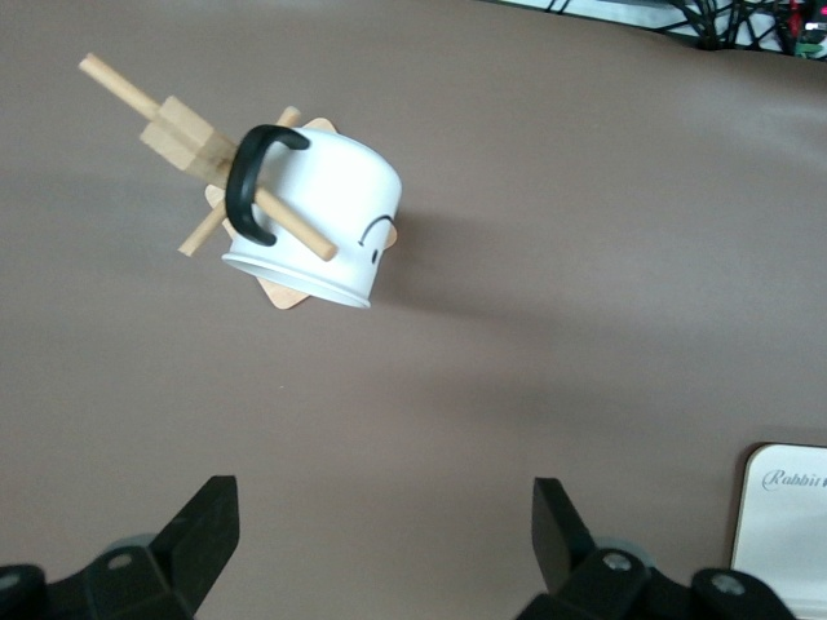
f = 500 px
From this vantage point, how far off is the cup at (x=334, y=181)? (Unit: cm)
=> The camera is 28.3 cm from the cup at (x=334, y=181).
You're looking through the wrist camera. How would you move to aim straight at the cup at (x=334, y=181)? (Unit: cm)
=> Move 3.7 cm left and 12.7 cm up to align with the cup at (x=334, y=181).
